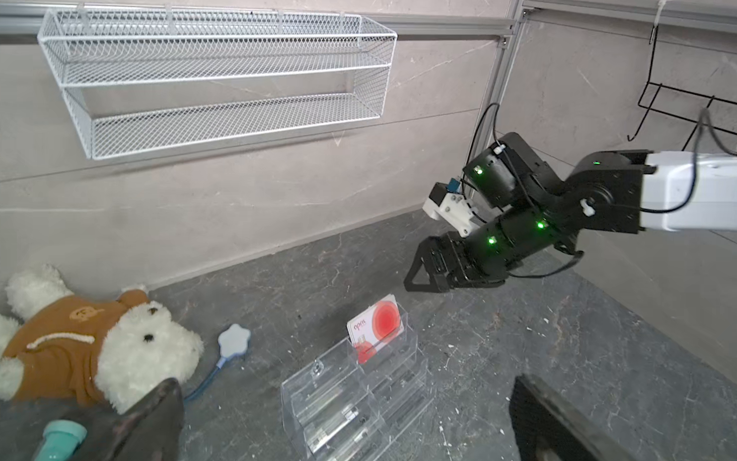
| camera range to pixel (x=534, y=330) | 64 cm. |
| closer: pixel (x=524, y=27) or pixel (x=50, y=267) | Pixel (x=50, y=267). |
| pixel (x=682, y=89) vs pixel (x=586, y=121) nearer | Pixel (x=682, y=89). |
| spatial distance pixel (x=524, y=27) to pixel (x=534, y=330) | 63 cm. |
